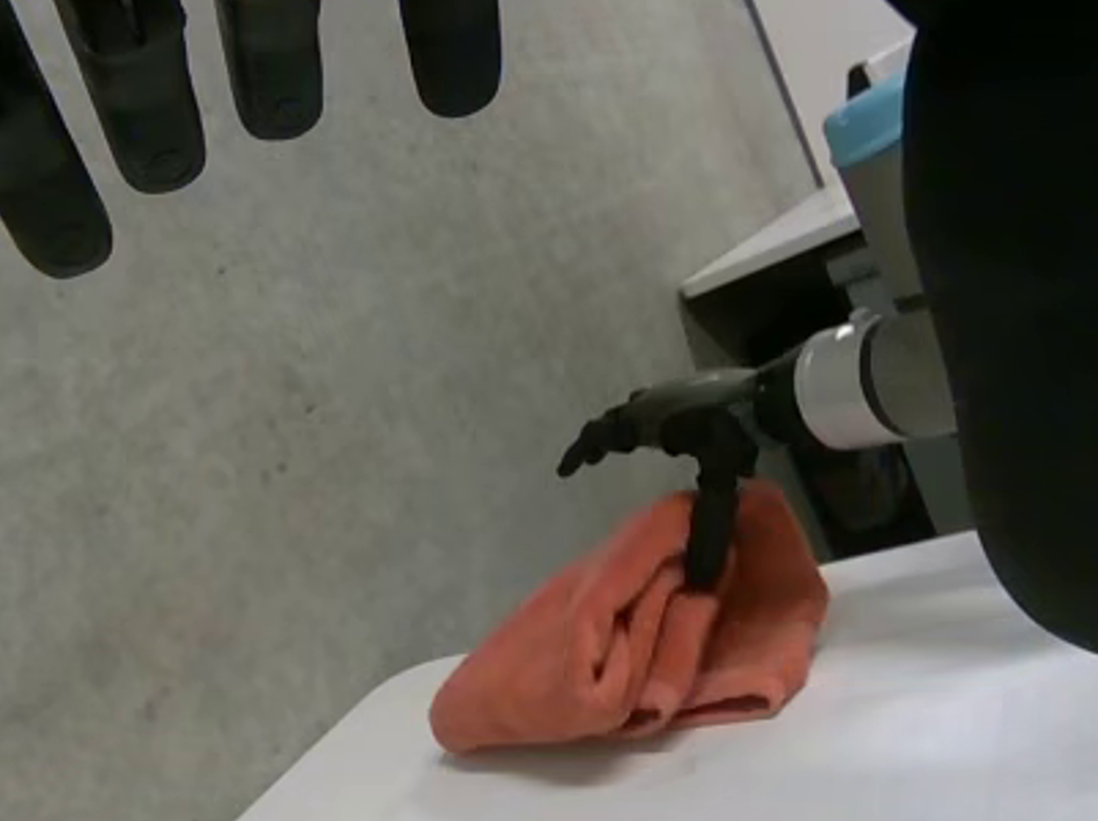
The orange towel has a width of 11 centimeters.
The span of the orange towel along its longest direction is 21 centimeters.
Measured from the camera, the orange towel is 57 centimeters away.
